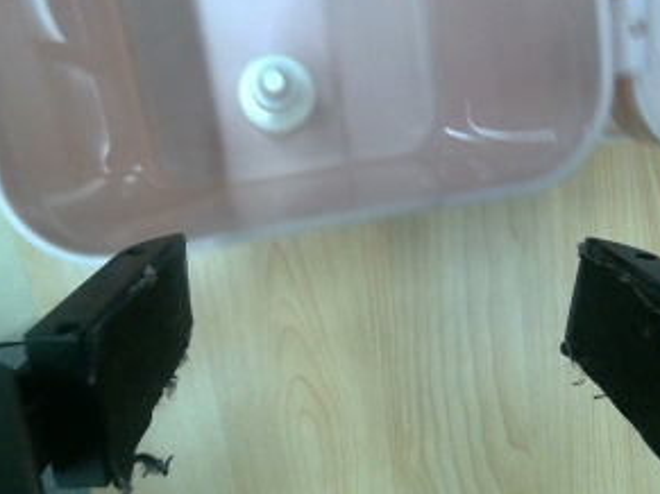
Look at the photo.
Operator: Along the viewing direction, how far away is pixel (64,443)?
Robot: 6.7 cm
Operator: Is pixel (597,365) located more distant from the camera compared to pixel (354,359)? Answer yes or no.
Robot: no
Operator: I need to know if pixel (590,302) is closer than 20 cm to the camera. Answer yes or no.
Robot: yes
